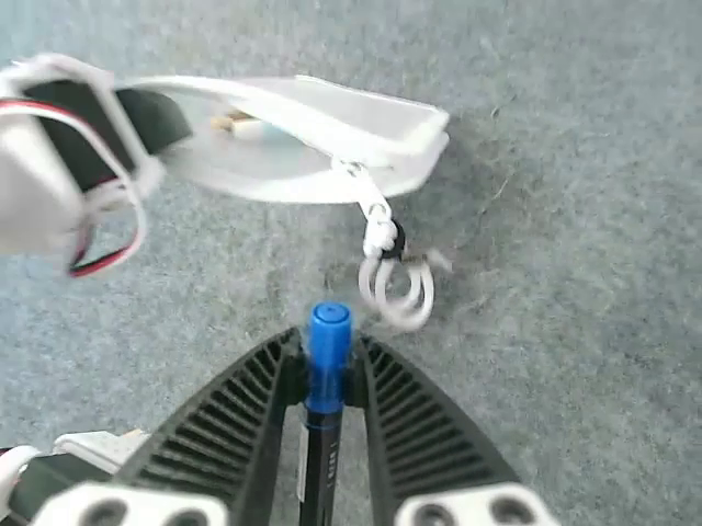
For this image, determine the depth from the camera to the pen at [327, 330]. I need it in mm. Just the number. 121
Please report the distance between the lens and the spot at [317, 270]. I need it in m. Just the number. 0.367
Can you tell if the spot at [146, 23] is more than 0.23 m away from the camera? yep
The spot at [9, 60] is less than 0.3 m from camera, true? nope
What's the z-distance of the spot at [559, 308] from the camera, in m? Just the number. 0.327
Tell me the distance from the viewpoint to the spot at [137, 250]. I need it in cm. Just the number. 40.0
